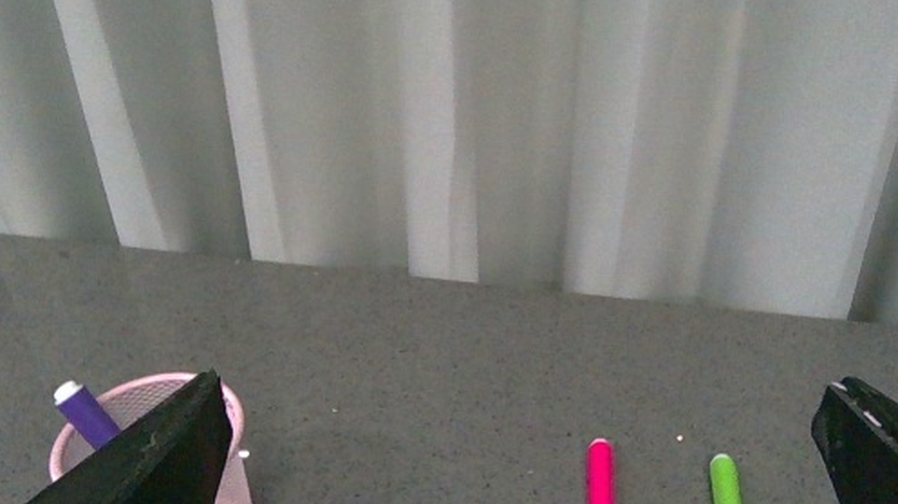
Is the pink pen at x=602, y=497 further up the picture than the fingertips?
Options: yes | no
no
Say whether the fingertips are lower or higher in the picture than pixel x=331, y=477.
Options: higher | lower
higher
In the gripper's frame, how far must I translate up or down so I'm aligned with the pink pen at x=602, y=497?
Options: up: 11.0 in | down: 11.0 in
down: 11.0 in
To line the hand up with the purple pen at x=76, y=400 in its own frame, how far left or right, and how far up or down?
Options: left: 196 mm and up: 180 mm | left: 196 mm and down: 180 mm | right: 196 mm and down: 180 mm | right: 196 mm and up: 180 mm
left: 196 mm and down: 180 mm
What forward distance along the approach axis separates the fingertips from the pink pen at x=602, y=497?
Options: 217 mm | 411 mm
217 mm
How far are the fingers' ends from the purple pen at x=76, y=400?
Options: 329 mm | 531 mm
329 mm
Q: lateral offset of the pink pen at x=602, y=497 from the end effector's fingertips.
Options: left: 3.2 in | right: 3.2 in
right: 3.2 in
